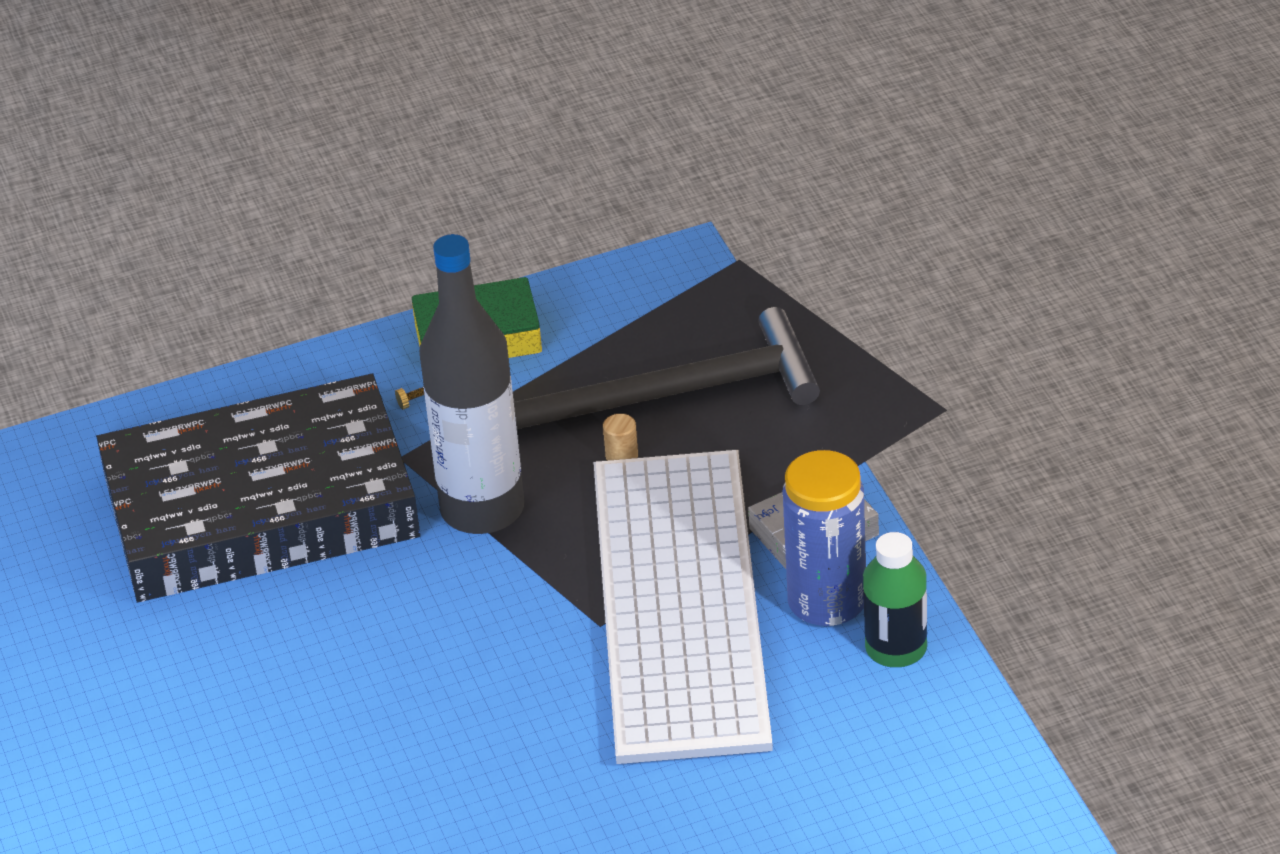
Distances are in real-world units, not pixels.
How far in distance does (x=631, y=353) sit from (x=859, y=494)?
41.9 cm

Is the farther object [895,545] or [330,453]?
[330,453]

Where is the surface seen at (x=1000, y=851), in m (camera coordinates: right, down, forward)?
(0.291, 0.342, 3.150)

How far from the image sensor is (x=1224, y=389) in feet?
15.04

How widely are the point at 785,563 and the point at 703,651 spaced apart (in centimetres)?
13.3

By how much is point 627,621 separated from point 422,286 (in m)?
1.53

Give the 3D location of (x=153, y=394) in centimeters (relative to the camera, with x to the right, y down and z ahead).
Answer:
(-45.1, -3.0, 362.0)

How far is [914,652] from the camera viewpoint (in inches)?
129.96

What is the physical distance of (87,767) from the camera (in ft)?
10.75

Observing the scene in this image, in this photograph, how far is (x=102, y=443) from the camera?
11.476ft

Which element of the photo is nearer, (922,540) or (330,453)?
(330,453)

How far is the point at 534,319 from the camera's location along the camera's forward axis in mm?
3612

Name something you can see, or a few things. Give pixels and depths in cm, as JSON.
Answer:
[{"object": "bottle", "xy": [469, 402], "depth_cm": 335.0}, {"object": "box", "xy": [257, 487], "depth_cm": 344.3}]

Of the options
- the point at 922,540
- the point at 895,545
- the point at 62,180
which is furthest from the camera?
the point at 62,180

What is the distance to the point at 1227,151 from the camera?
4.91 meters

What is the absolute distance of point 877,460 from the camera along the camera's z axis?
14.860ft

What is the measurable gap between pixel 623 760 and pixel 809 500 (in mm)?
265

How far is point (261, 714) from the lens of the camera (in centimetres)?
331.1
